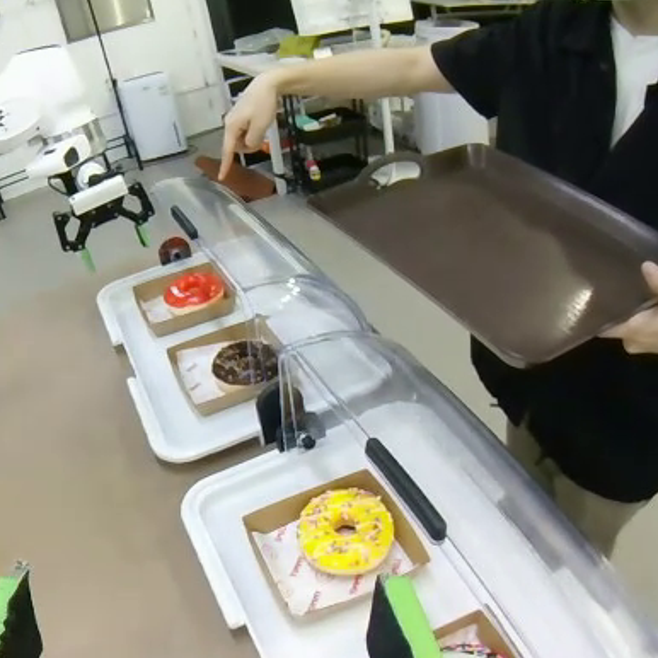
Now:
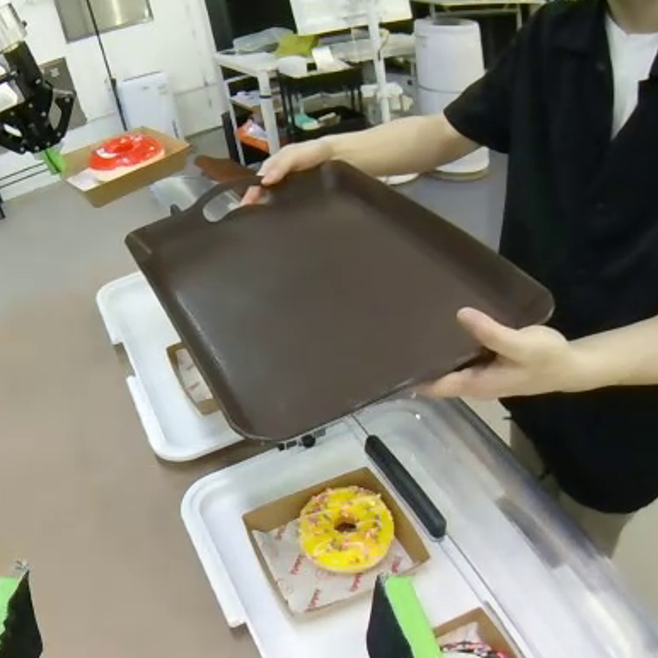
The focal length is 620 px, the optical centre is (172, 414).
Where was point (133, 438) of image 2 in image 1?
[133, 440]
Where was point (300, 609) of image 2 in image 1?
[300, 611]
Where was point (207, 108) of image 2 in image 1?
[208, 108]
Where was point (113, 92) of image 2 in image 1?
[114, 93]
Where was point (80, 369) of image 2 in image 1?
[81, 369]
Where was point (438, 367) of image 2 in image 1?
moved
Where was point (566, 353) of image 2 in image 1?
moved
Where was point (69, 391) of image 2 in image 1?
[69, 392]
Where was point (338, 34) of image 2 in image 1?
[339, 35]
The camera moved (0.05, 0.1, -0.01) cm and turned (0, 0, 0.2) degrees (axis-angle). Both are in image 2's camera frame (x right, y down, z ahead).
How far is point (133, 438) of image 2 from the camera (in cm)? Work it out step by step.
Match in image 1: (133, 440)
Lens distortion: small
With the camera's turn undone = (133, 440) rotated by (0, 0, -0.2) degrees = (133, 440)
Disparity in y = 440 - 438 = 2 px, too small to triangulate
Estimated depth ≈ 78.0 cm
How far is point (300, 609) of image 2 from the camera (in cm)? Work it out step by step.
Match in image 1: (300, 611)
Lens distortion: too large to triangulate
Estimated depth ≈ 54.5 cm
